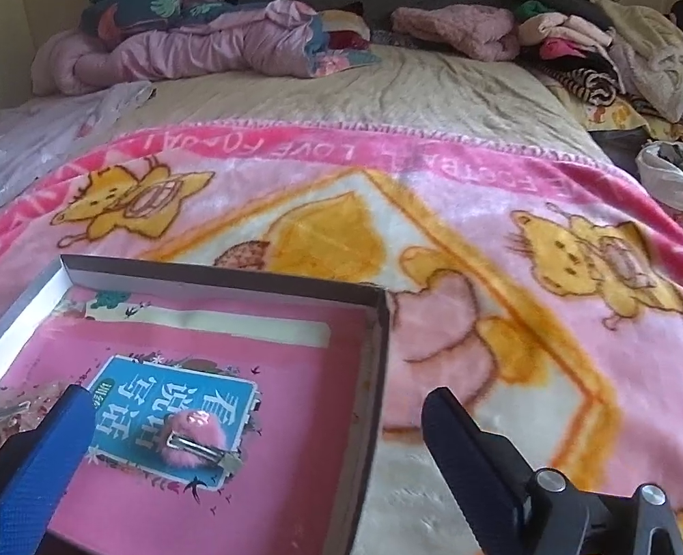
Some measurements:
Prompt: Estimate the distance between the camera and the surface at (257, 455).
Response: 239 mm.

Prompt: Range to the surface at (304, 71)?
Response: 1035 mm.

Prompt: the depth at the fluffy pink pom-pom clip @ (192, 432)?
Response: 215 mm.

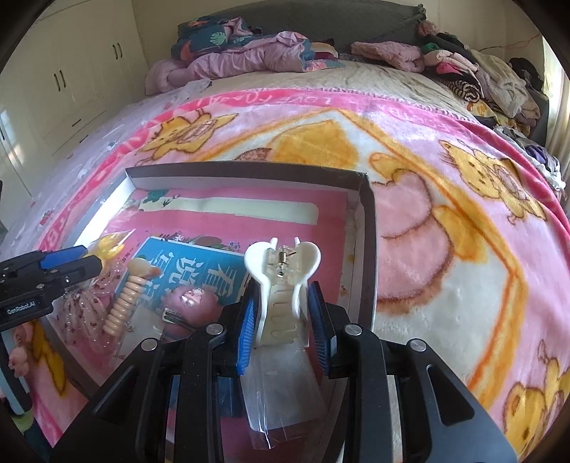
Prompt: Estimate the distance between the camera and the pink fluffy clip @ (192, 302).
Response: 116 mm.

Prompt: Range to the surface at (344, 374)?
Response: 64 mm.

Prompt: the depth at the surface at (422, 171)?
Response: 226 mm.

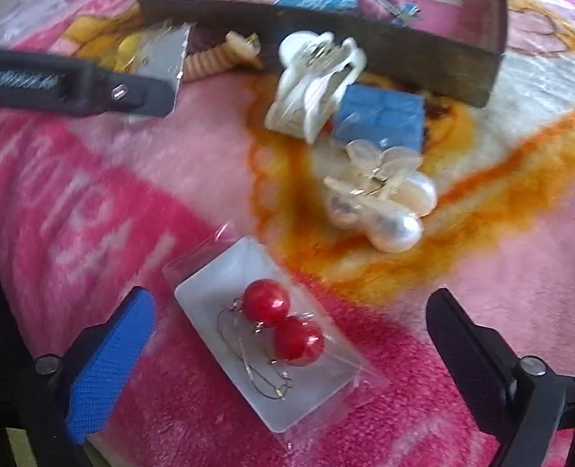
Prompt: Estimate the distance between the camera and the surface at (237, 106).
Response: 195 mm.

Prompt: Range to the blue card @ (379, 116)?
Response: 155 mm.

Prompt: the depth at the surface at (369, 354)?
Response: 119 mm.

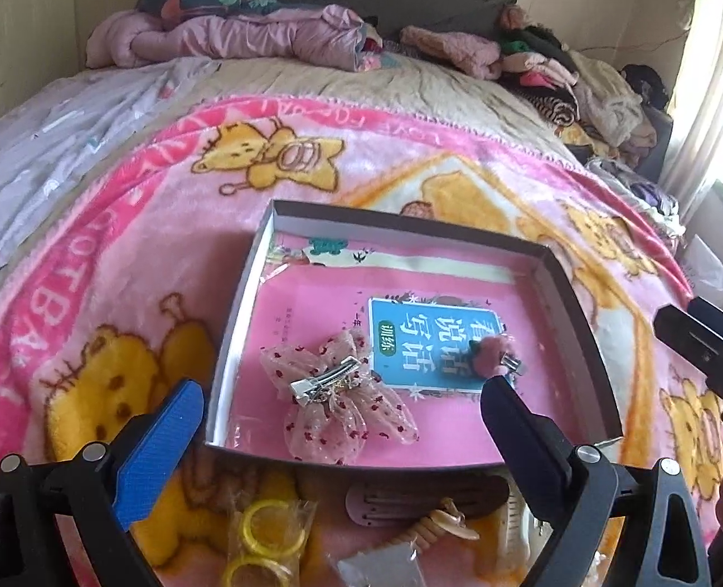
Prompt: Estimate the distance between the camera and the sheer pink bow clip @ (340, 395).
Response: 201 mm.

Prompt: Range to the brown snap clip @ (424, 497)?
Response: 187 mm.

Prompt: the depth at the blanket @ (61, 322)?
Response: 216 mm.

